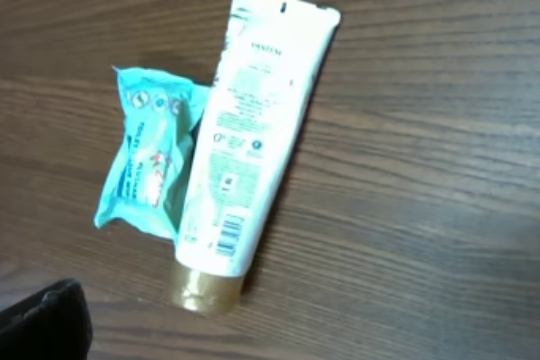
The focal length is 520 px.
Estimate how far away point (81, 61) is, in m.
0.443
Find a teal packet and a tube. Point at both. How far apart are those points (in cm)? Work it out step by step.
Teal packet: pixel (151, 148), depth ≈ 36.2 cm
Tube: pixel (249, 140), depth ≈ 33.8 cm
Gap in the image plane ≈ 7.4 cm
Depth gap = 36.2 - 33.8 = 2.4 cm
Total distance = √(gap in the image plane² + depth gap²) = √(7.4² + 2.4²) = 7.8 cm
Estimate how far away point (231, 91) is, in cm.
34.0
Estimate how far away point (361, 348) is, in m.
0.325
